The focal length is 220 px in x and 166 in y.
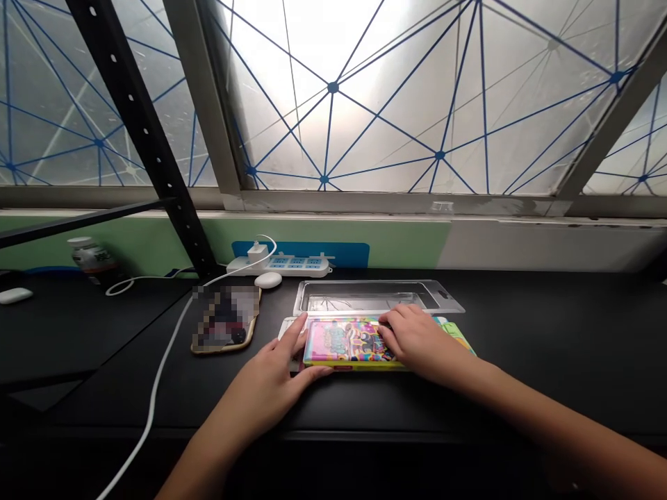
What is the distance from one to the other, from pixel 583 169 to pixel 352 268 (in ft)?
2.04

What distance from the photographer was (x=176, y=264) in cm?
62.1

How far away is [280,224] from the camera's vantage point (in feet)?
1.76

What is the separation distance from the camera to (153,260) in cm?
61.4

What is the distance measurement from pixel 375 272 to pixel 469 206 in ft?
1.09

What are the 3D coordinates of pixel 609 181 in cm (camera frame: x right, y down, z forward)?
(73.4, -24.2, 56.1)

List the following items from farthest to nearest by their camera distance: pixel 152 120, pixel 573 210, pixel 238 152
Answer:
pixel 573 210, pixel 238 152, pixel 152 120

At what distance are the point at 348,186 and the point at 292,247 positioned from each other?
0.24 metres

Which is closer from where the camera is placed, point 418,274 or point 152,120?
point 152,120

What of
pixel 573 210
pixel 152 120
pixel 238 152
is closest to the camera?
pixel 152 120

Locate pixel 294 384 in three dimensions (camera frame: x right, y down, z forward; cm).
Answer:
(-4.3, 19.9, 25.0)

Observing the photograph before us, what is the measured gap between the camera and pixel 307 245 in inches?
22.21

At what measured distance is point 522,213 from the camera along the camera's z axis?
0.55 meters

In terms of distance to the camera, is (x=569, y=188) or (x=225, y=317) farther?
(x=225, y=317)

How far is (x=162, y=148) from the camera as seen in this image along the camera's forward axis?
39.8cm

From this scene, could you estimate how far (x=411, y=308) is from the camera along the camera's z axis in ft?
1.07

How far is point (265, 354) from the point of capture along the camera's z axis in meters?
0.26

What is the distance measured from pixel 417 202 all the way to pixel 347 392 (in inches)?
20.44

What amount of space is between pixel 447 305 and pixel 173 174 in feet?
2.00

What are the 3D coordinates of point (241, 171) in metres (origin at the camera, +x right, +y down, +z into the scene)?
(-0.215, -0.245, 0.520)

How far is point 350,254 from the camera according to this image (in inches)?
22.44

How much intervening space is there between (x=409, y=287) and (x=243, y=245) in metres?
0.43
